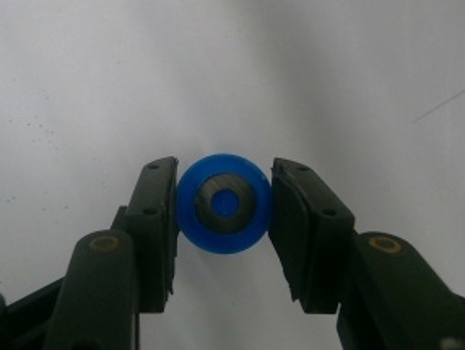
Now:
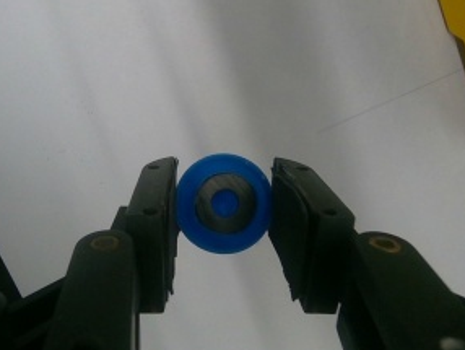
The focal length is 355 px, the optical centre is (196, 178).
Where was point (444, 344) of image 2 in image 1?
on the gripper
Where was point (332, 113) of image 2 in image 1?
[430, 90]
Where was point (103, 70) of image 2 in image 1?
[64, 67]
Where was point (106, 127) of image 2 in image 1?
[78, 155]
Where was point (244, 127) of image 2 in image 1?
[297, 129]
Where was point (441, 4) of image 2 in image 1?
out of view
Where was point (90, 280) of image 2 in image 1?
on the gripper
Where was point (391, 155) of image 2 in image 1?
out of view
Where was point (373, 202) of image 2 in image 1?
out of view
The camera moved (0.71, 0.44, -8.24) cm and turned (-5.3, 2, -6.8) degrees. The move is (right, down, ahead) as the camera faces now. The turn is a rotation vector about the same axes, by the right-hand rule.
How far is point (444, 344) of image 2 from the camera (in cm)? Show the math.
Same point in image 1: it moves with the camera, so can't triangulate
Depth ≈ 4.7 cm
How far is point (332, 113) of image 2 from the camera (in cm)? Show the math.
Same point in image 1: (430, 90)
Lens distortion: small
Without the rotation = (430, 90) rotated by (5.3, -2, 6.8) degrees = (429, 85)
Disparity in x = 429 − 332 = 97 px
Pixels from centre = 429 − 196 = 233 px
Depth = (focal length × move right − pixels from centre × move ahead) / disparity = (355 × 0.71 − 233 × (-8.24)) / 97 = (252.05 − (-1919.92)) / 97 = 2171.97 / 97 = 22.4 cm
